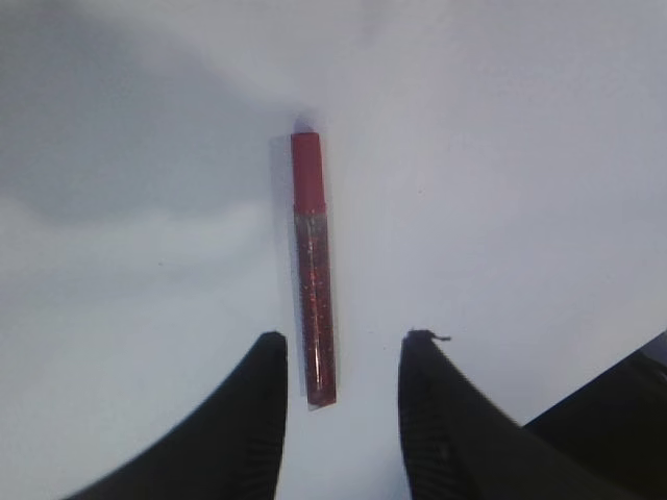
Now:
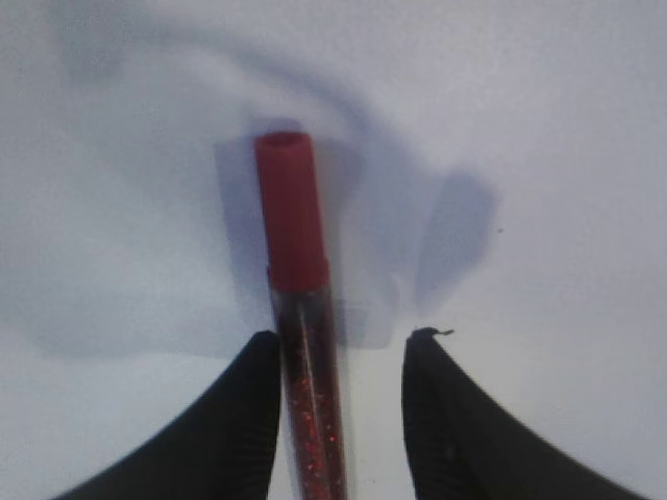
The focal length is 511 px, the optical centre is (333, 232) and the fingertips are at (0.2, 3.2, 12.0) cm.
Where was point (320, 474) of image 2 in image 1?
[317, 339]
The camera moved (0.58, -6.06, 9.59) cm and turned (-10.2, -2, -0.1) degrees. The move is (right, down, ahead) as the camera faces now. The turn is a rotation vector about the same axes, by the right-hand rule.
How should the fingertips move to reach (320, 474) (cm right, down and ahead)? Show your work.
Match in image 1: (317, 339)
Lens distortion: small
With the camera's turn undone = (317, 339) rotated by (10.2, 2, 0.1) degrees = (335, 246)
Parallax in y = 246 - 474 = -228 px
Pixels from centre = 246 - 232 = 14 px
Depth = (focal length * move down - pixels from centre * move ahead) / parallax = (511 * (-6.06) - 14 * 9.59) / (-228) = (-3096.66 - 134.26) / (-228) = -3230.92 / (-228) = 14.2 cm
Right of the camera = (x - centre x) * depth / focal length = (320 - 333) * 14.2 / 511 = -0.4 cm
Down from the camera = (y - centre y) * depth / focal length = (474 - 232) * 14.2 / 511 = 6.7 cm
Offset = (right, down, depth) - fingertips = (-0.4, 6.7, 14.2) - (0.2, 3.2, 12.0) = (-0.6, 3.5, 2.2) cm
Between the fingers? no
